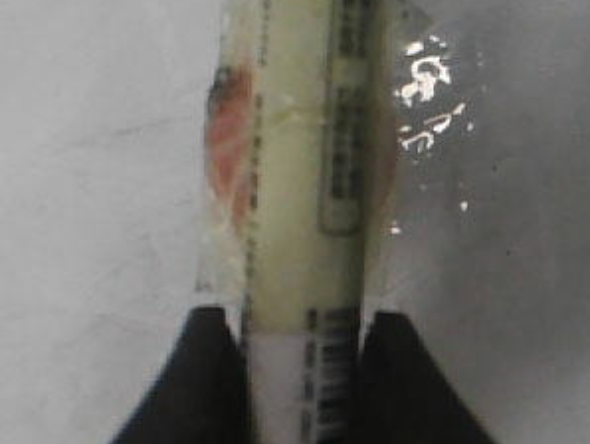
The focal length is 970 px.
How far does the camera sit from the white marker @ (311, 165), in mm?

111

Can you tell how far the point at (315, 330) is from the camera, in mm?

112

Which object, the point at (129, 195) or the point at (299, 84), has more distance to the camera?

point at (129, 195)

